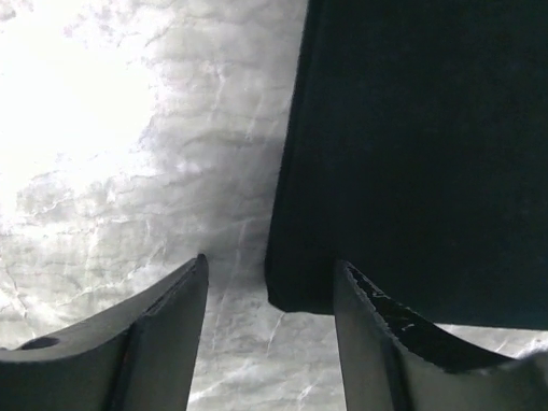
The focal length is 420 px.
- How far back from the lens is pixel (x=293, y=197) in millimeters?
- Somewhere near 138 mm.
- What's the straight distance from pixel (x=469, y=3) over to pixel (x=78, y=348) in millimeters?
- ~121 mm
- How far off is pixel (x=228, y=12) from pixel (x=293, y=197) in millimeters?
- Best guess: 58 mm.
